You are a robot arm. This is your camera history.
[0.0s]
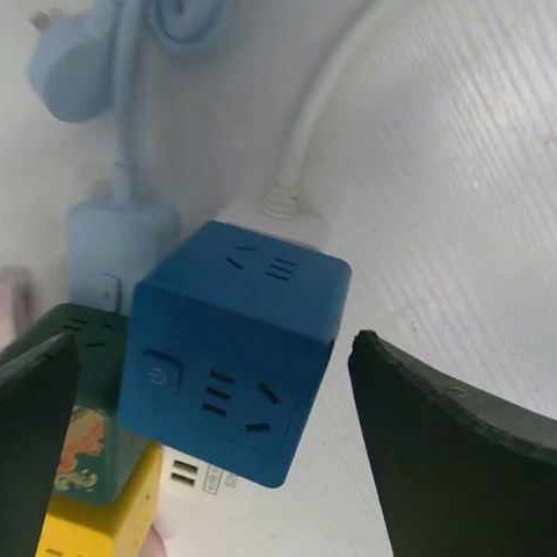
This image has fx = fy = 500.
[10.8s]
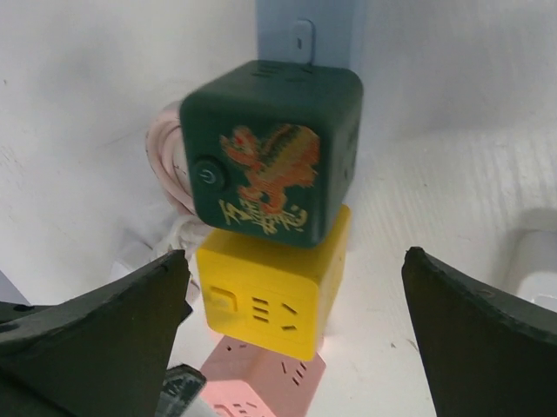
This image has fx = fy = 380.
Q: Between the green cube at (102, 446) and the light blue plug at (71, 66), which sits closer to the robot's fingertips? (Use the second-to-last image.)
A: green cube
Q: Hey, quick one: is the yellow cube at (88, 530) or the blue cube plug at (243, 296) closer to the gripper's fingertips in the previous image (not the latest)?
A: blue cube plug
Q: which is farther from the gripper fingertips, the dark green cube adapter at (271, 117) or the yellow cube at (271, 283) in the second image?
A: dark green cube adapter
